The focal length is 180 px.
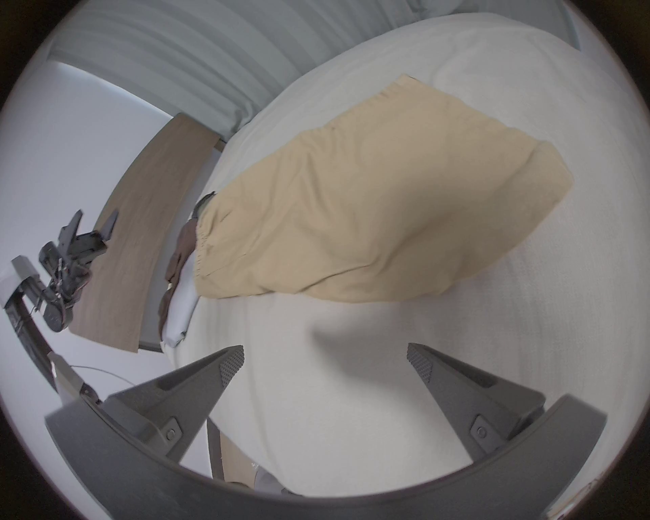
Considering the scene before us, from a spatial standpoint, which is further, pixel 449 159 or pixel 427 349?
pixel 449 159

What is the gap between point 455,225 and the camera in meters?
0.105

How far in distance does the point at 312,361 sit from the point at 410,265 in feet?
0.371

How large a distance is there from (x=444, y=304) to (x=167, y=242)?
1.139 m

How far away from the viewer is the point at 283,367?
0.514 feet

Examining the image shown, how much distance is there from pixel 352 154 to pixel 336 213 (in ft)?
0.269

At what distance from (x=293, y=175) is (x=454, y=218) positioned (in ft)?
0.616

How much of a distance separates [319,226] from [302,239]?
2.2 centimetres

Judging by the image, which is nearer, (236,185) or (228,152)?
(236,185)

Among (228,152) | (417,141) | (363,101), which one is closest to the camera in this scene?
(417,141)

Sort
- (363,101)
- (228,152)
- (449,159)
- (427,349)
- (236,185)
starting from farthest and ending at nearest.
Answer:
(228,152), (236,185), (363,101), (449,159), (427,349)

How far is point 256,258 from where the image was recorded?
0.212 metres

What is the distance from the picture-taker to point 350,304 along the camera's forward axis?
13.9 cm

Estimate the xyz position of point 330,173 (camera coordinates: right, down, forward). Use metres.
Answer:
(0.007, -0.098, 0.187)

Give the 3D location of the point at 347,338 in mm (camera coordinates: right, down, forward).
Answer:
(18, 61, 131)

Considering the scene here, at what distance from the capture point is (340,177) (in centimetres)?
17.9

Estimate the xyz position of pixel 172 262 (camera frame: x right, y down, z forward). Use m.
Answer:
(-0.499, 0.007, 0.465)

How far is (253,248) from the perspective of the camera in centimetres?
22.1

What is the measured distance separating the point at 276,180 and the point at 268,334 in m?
0.202

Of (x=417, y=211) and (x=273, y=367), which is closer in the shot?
(x=417, y=211)

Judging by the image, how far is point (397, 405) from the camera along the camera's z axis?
9.3cm

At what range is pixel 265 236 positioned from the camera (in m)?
0.212

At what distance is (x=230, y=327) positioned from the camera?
232 mm
